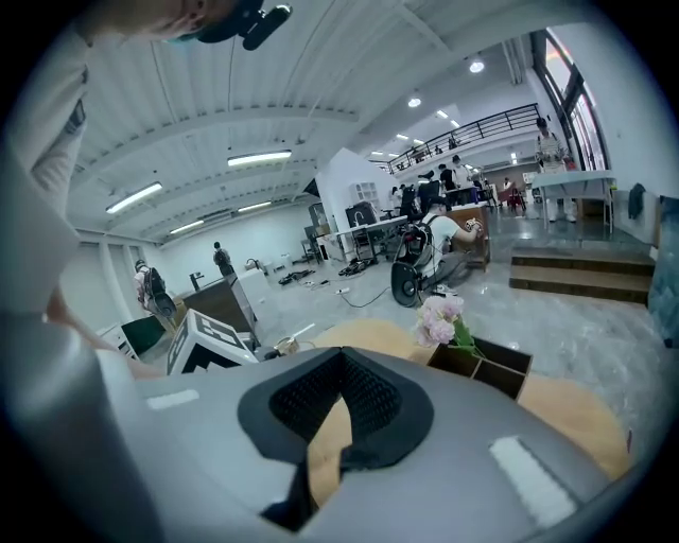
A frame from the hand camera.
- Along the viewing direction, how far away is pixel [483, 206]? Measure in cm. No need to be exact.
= 132
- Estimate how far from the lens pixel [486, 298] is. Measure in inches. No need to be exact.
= 43
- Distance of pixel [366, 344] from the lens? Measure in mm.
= 526
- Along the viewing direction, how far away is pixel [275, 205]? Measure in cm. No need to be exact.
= 478
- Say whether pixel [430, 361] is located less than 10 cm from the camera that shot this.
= nope
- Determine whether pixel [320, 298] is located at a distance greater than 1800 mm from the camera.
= yep
